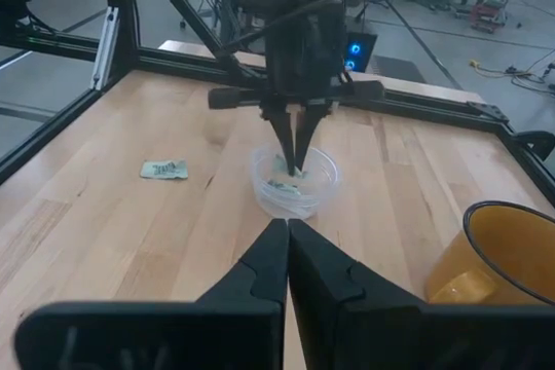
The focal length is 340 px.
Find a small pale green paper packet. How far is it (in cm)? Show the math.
Pixel: (165, 170)
Opposite edges: (142, 169), (186, 169)
Size in the image = 186 − 142 = 44 px
Physical size ≈ 5.6 cm
Distance from the camera = focal length × physical size ÷ size in the image = 340 × 5.6 ÷ 44 = 43.3 cm
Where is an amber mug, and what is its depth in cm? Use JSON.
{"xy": [511, 260], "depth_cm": 32.1}
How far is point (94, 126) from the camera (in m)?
0.492
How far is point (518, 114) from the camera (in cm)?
290.0
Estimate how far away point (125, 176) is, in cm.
41.7
